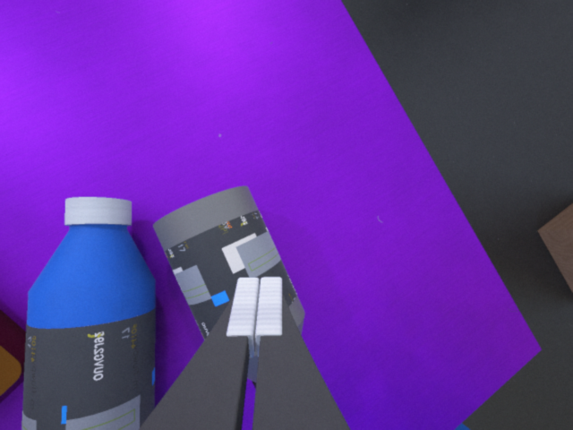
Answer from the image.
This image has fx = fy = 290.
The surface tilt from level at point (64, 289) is 27 degrees.
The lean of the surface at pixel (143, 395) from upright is 21 degrees.
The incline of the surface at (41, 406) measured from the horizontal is 23 degrees.
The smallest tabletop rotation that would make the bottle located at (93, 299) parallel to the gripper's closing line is 89 degrees.
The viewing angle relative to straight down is 12 degrees.
